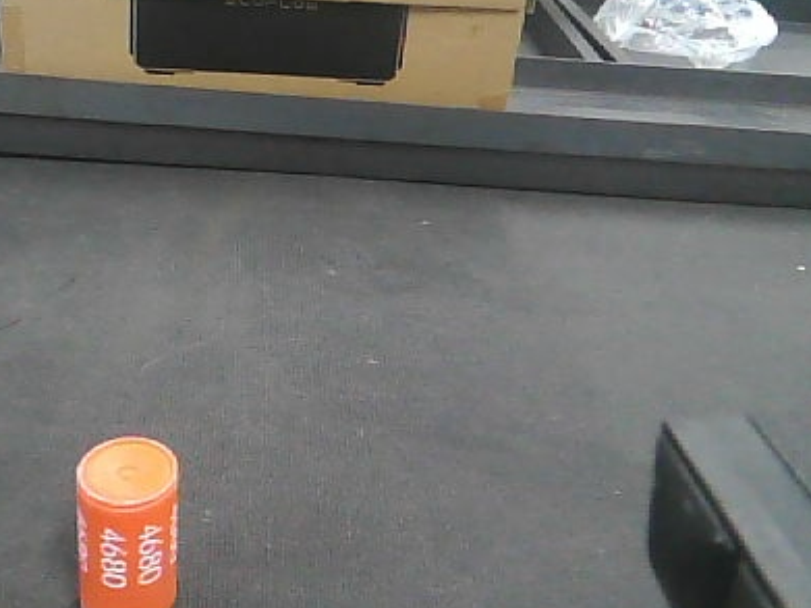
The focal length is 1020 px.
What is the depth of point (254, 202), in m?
0.88
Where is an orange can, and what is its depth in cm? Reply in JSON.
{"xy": [125, 474], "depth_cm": 46.6}
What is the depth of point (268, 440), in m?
0.61
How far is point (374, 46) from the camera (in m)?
0.92
